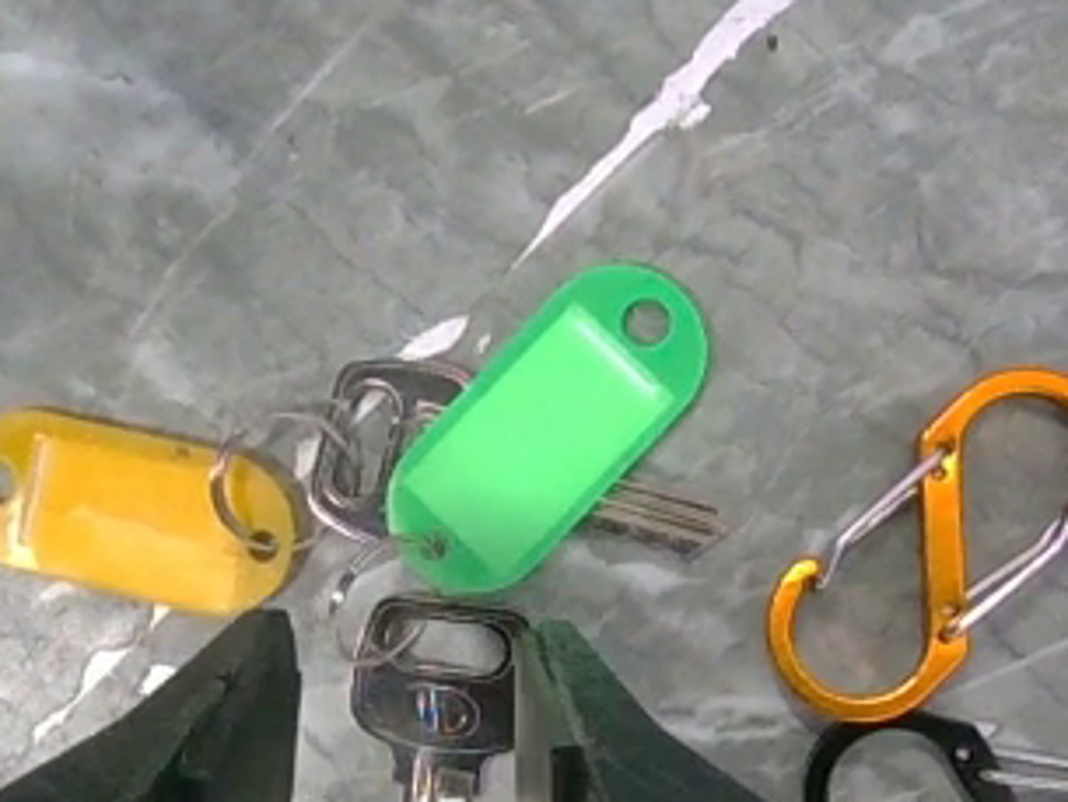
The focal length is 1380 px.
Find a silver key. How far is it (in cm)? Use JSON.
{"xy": [442, 719], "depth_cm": 18.2}
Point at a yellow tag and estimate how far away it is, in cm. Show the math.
Pixel: (99, 502)
Opposite edges: (107, 588), (146, 432)
Size in the image = √((146 − 107)² + (588 − 432)²) = 161 px
Physical size ≈ 2.2 cm
Distance from the camera = focal length × physical size ÷ size in the image = 1380 × 2.2 ÷ 161 = 18.9 cm
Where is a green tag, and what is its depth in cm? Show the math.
Pixel: (583, 393)
Opposite edges: (413, 568), (679, 289)
Size in the image = √((679 − 413)² + (568 − 289)²) = 385 px
Physical size ≈ 4.9 cm
Distance from the camera = focal length × physical size ÷ size in the image = 1380 × 4.9 ÷ 385 = 17.6 cm
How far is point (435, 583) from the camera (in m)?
0.179
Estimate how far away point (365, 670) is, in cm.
18.3
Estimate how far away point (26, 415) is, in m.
0.188
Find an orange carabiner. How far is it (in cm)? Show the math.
Pixel: (957, 604)
Opposite edges: (891, 488), (1002, 600)
Size in the image = √((1002 − 891)² + (600 − 488)²) = 158 px
Physical size ≈ 1.9 cm
Distance from the camera = focal length × physical size ÷ size in the image = 1380 × 1.9 ÷ 158 = 16.6 cm
